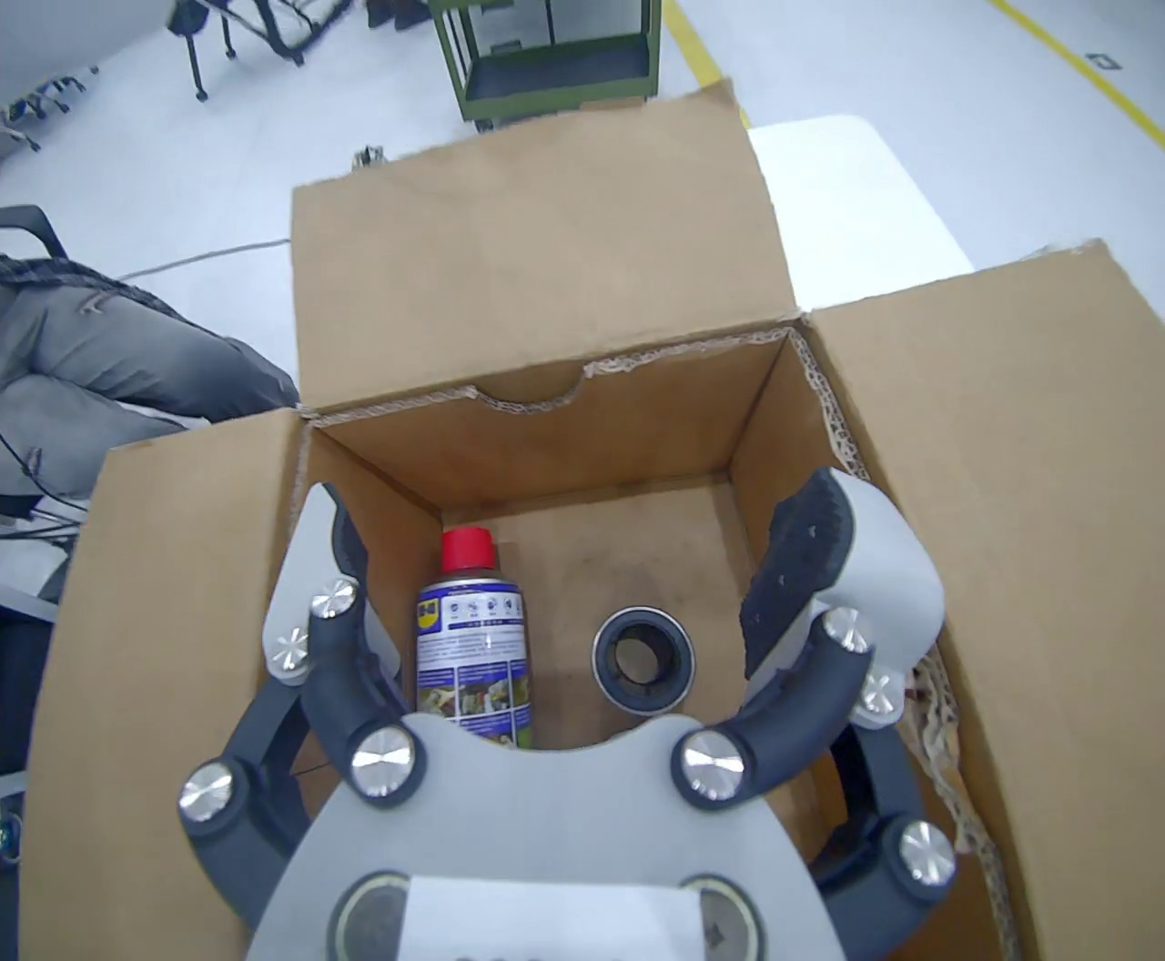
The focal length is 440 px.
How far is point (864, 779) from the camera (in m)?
0.068
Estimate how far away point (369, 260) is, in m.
0.205
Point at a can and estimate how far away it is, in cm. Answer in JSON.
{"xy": [471, 615], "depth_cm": 24.2}
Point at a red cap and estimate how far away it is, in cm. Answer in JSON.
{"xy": [467, 549], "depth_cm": 27.3}
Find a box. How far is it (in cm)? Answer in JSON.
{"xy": [556, 338], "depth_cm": 18.8}
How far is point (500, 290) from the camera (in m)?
0.194
